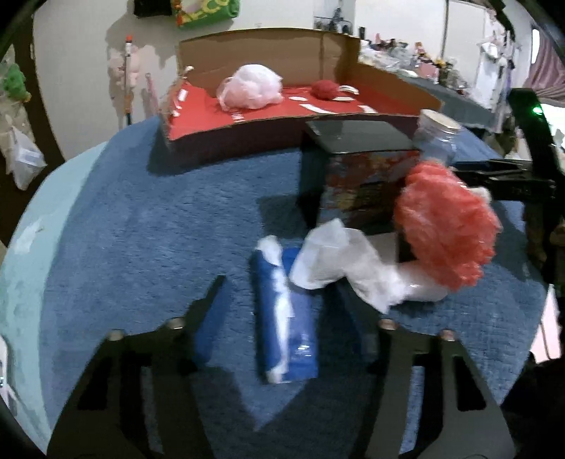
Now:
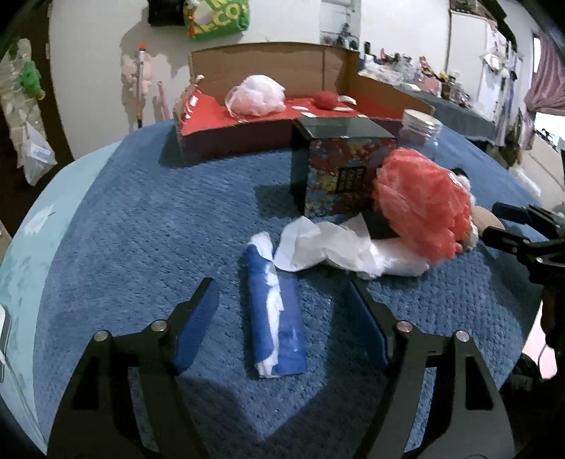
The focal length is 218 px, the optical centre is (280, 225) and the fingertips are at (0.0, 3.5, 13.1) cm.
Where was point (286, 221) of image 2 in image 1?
[296, 243]
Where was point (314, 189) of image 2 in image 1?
[328, 208]
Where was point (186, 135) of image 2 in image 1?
[176, 140]
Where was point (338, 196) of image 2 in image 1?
[354, 213]
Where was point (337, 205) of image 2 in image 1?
[352, 222]
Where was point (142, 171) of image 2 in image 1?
[130, 181]
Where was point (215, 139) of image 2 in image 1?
[209, 142]
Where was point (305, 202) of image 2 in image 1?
[317, 221]
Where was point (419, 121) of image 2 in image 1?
[437, 125]
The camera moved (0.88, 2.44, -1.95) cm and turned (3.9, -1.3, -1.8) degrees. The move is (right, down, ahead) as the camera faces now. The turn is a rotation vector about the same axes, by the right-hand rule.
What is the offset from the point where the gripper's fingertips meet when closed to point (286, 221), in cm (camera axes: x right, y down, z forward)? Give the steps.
Match in image 1: (296, 243)
Lens distortion: small
Corrected for the turn = (296, 243) rotated by (-3.9, 1.3, 1.8) degrees = (300, 259)
Disparity in y = 259 - 221 = 38 px
Pixels from centre = 259 - 225 = 34 px
Depth = (focal length × move down - pixels from centre × move ahead) / disparity = (218 × 2.44 - 34 × (-1.95)) / 38 = (531.92 - (-66.3)) / 38 = 598.22 / 38 = 15.7 cm
Right of the camera = (x - centre x) × depth / focal length = (286 - 280) × 15.7 / 218 = 0.4 cm
Down from the camera = (y - centre y) × depth / focal length = (221 - 225) × 15.7 / 218 = -0.3 cm
From the fingertips = (right, down, depth) - fingertips = (0.4, -0.3, 15.7) - (0.0, 3.5, 13.1) = (0.4, -3.8, 2.6) cm
Would closing now pinch that exact spot? no
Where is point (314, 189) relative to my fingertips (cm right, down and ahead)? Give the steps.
Match in image 1: (328, 208)
Lens distortion: small
Corrected for the turn = (328, 208) rotated by (-3.9, 1.3, 1.8) degrees = (333, 224)
Disparity in y = 224 - 189 = 35 px
Pixels from centre = 224 - 225 = -1 px
Depth = (focal length × move down - pixels from centre × move ahead) / disparity = (218 × 2.44 - (-1) × (-1.95)) / 35 = (531.92 - 1.95) / 35 = 529.97 / 35 = 15.1 cm
Right of the camera = (x - centre x) × depth / focal length = (314 - 280) × 15.1 / 218 = 2.4 cm
Down from the camera = (y - centre y) × depth / focal length = (189 - 225) × 15.1 / 218 = -2.5 cm
From the fingertips = (right, down, depth) - fingertips = (2.4, -2.5, 15.1) - (0.0, 3.5, 13.1) = (2.4, -6.0, 2.0) cm
Would closing now pinch that exact spot? no
